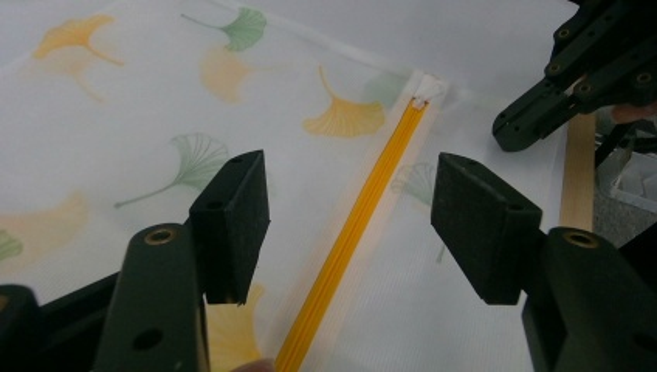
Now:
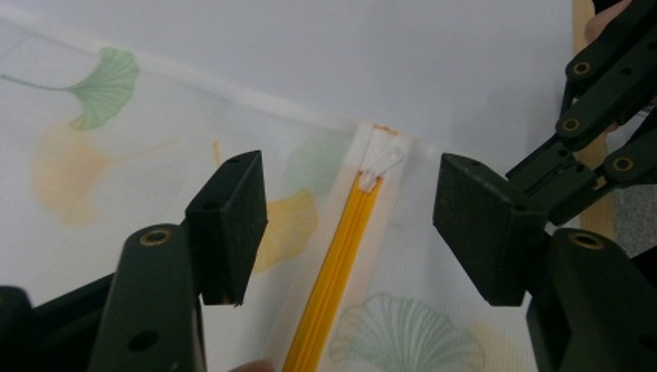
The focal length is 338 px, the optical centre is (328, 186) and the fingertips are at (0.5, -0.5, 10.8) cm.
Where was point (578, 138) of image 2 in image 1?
[560, 76]
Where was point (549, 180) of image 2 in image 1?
[537, 102]
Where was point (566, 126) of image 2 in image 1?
[551, 68]
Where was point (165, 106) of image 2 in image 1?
[283, 44]
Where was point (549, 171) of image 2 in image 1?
[538, 95]
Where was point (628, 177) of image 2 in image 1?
[588, 98]
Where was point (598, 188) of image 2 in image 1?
[571, 107]
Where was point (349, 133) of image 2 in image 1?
[406, 77]
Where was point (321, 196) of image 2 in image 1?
[387, 107]
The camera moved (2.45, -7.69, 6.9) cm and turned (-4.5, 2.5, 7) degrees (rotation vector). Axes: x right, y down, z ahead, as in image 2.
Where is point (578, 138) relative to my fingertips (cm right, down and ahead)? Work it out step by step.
Same point in image 1: (560, 76)
Lens distortion: small
Without the rotation = (560, 76) rotated by (4.5, -2.5, -7) degrees = (529, 22)
Shift in y = 22 − 138 = -116 px
Pixels from centre = 22 − 186 = -164 px
Depth = (focal length × move down − pixels from centre × move ahead) / shift = (338 × (-7.69) − (-164) × 6.9) / (-116) = (-2599.22 − (-1131.6)) / (-116) = -1467.62 / (-116) = 12.7 cm
Right of the camera = (x − centre x) × depth / focal length = (578 − 328) × 12.7 / 338 = 9.4 cm
Down from the camera = (y − centre y) × depth / focal length = (138 − 186) × 12.7 / 338 = -1.8 cm
Offset = (right, down, depth) − fingertips = (9.4, -1.8, 12.7) − (0.5, -0.5, 10.8) = (8.9, -1.3, 1.9) cm
If I closed now, would that point be between the fingertips? no
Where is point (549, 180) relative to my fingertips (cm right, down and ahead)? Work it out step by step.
Same point in image 1: (537, 102)
Lens distortion: small
Without the rotation = (537, 102) rotated by (4.5, -2.5, -7) degrees = (509, 52)
Shift in y = 52 − 180 = -128 px
Pixels from centre = 52 − 186 = -134 px
Depth = (focal length × move down − pixels from centre × move ahead) / shift = (338 × (-7.69) − (-134) × 6.9) / (-128) = (-2599.22 − (-924.6)) / (-128) = -1674.62 / (-128) = 13.1 cm
Right of the camera = (x − centre x) × depth / focal length = (549 − 328) × 13.1 / 338 = 8.6 cm
Down from the camera = (y − centre y) × depth / focal length = (180 − 186) × 13.1 / 338 = -0.2 cm
Offset = (right, down, depth) − fingertips = (8.6, -0.2, 13.1) − (0.5, -0.5, 10.8) = (8.1, 0.3, 2.3) cm
If I closed now, would that point be between the fingertips? no
